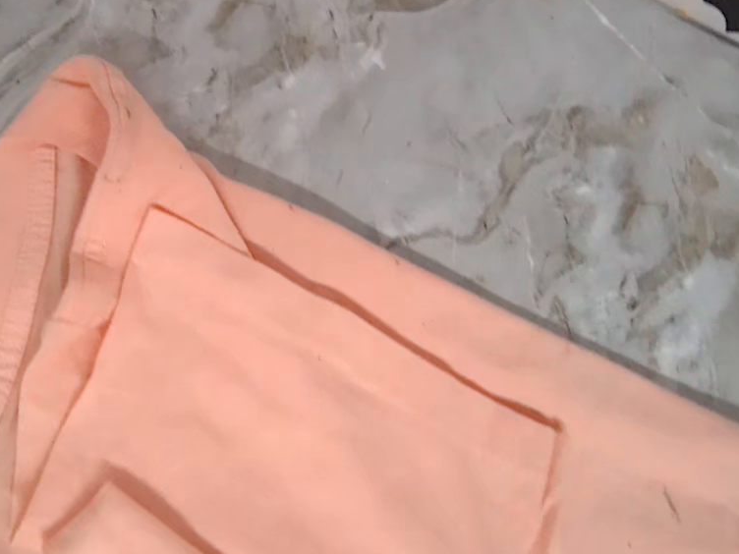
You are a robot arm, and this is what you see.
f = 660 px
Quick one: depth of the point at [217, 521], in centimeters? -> Roughly 24.9 cm.
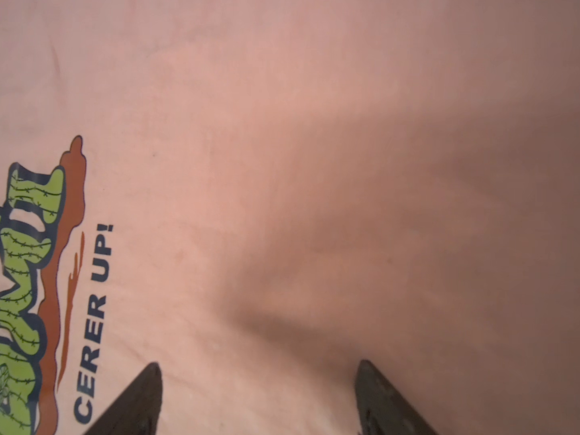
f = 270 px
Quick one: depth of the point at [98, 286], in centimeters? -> Roughly 14.4 cm.
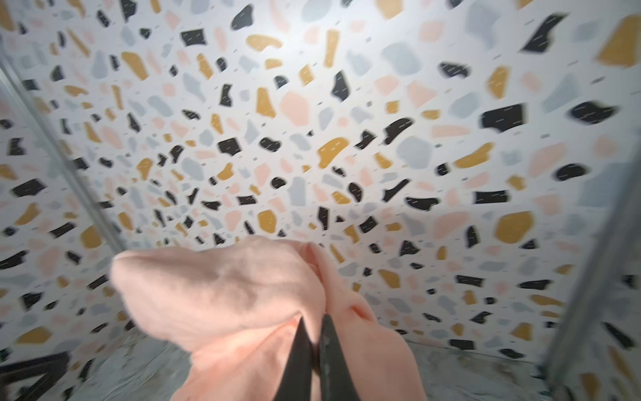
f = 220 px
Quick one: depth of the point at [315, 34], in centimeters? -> Roughly 36.2 cm.
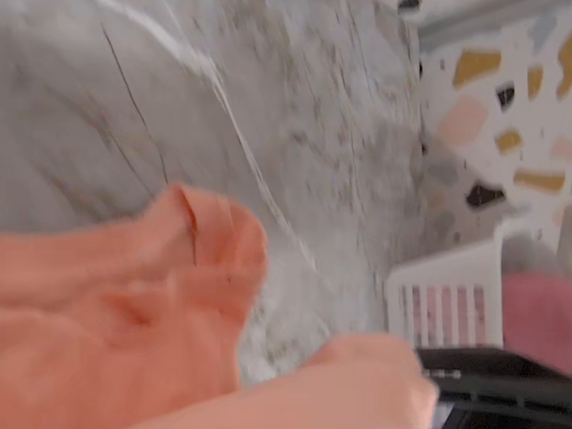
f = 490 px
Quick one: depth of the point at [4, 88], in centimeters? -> Roughly 19.7 cm.
